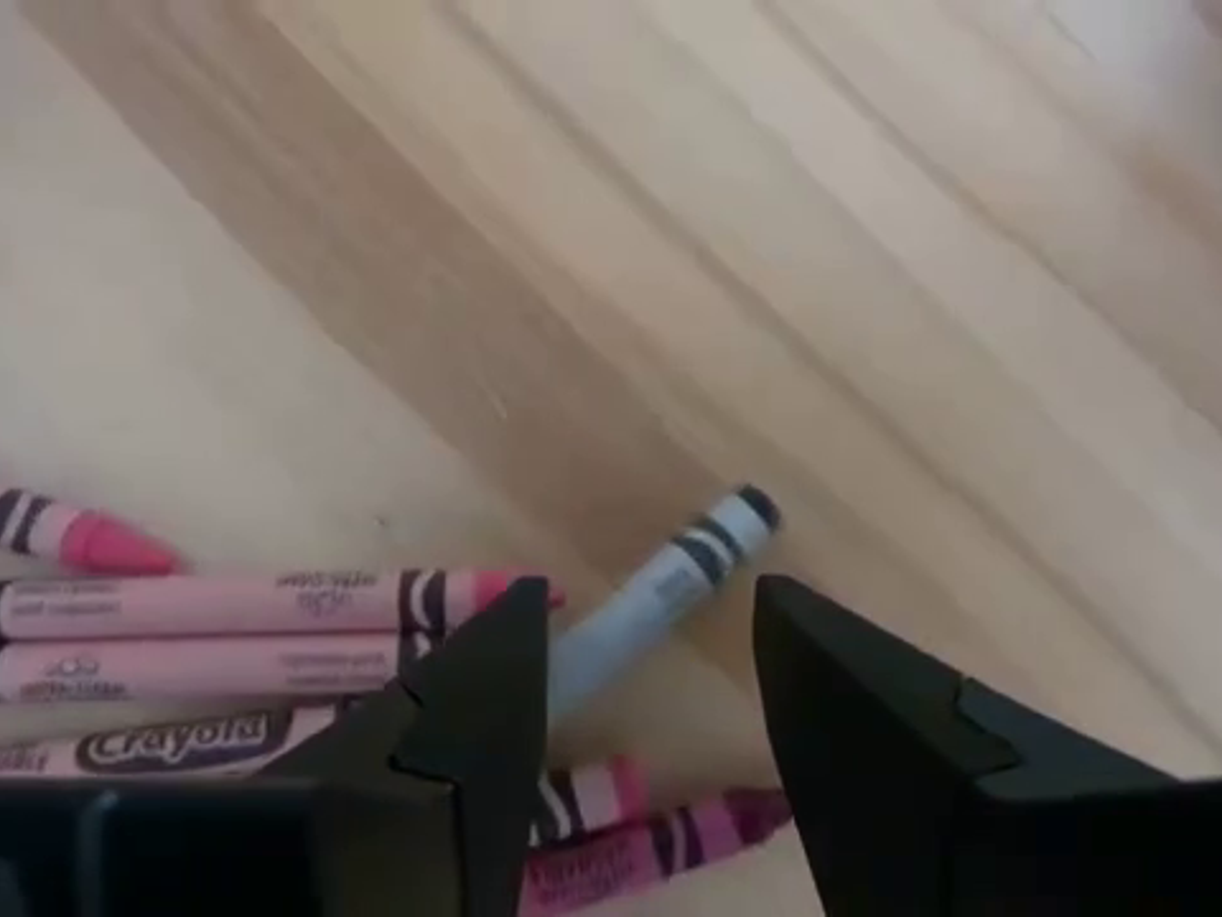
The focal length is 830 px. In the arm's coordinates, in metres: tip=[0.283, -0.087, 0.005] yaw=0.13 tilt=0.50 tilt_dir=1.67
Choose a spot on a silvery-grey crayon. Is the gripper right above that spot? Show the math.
Silvery-grey crayon: at (665, 582)
Where the gripper would land: (652, 602)
Error right in the picture ≈ 0.001 m
Error up in the picture ≈ 0.003 m
Picture right, in the arm's axes = (cos(yaw), sin(yaw)) = (cos(0.13), sin(0.13)) = (0.992, 0.130)
Picture up, in the arm's axes = (-sin(yaw), cos(yaw)) = (-0.130, 0.992)
Move = error right · picture right + error up · picture up = 0.001 · (0.992, 0.130) + 0.003 · (-0.130, 0.992) = (0.001, 0.003) m
New position = tip + move = (0.283, -0.087) + (0.001, 0.003) = (0.284, -0.084) m
Length of the move = √(0.001² + 0.003²) = 0.003 m
Lined up (within 0.02 m)? 0.003 < 0.02, so yes
